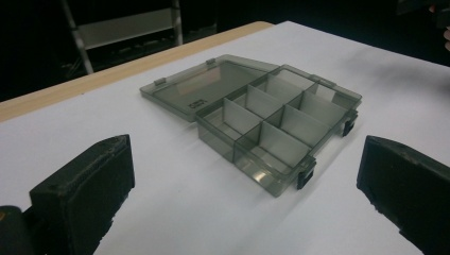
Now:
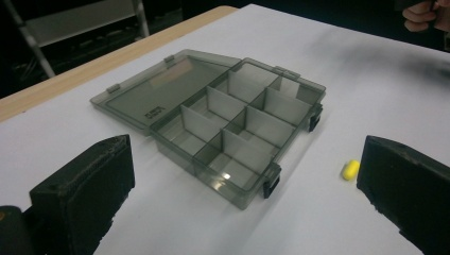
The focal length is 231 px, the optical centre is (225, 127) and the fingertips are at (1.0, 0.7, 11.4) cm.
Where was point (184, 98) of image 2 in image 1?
[225, 93]
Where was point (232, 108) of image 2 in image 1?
[270, 106]
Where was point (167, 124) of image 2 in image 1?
[210, 113]
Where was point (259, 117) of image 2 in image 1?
[296, 116]
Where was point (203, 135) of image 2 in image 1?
[240, 128]
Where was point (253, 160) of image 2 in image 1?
[288, 154]
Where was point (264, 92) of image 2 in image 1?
[301, 95]
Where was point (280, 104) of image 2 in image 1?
[316, 107]
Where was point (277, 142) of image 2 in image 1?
[310, 142]
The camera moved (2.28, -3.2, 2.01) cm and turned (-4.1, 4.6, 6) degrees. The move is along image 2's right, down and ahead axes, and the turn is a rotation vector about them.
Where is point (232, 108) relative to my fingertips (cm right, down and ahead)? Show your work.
Same point in image 1: (270, 106)
Lens distortion: small
Corrected for the turn = (270, 106) rotated by (4.1, -4.6, -6) degrees = (248, 86)
Parallax in y = 86 - 108 = -22 px
Pixels from centre = 86 - 127 = -41 px
Depth = (focal length · move down - pixels from centre · move ahead) / parallax = (231 · (-3.2) - (-41) · 2.01) / (-22) = (-739.2 - (-82.41)) / (-22) = -656.79 / (-22) = 29.9 cm
Right of the camera = (x - centre x) · depth / focal length = (232 - 225) · 29.9 / 231 = 0.9 cm
Down from the camera = (y - centre y) · depth / focal length = (108 - 127) · 29.9 / 231 = -2.5 cm
Offset = (right, down, depth) - fingertips = (0.9, -2.5, 29.9) - (1.0, 0.7, 11.4) = (-0.1, -3.2, 18.5) cm
Between the fingers? no
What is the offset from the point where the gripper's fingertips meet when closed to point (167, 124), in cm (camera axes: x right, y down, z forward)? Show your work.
Same point in image 1: (210, 113)
Lens distortion: small
Corrected for the turn = (210, 113) rotated by (4.1, -4.6, -6) degrees = (189, 99)
Parallax in y = 99 - 124 = -25 px
Pixels from centre = 99 - 127 = -28 px
Depth = (focal length · move down - pixels from centre · move ahead) / parallax = (231 · (-3.2) - (-28) · 2.01) / (-25) = (-739.2 - (-56.28)) / (-25) = -682.92 / (-25) = 27.3 cm
Right of the camera = (x - centre x) · depth / focal length = (167 - 225) · 27.3 / 231 = -6.9 cm
Down from the camera = (y - centre y) · depth / focal length = (124 - 127) · 27.3 / 231 = -0.4 cm
Offset = (right, down, depth) - fingertips = (-6.9, -0.4, 27.3) - (1.0, 0.7, 11.4) = (-7.9, -1.1, 15.9) cm
Between the fingers? no
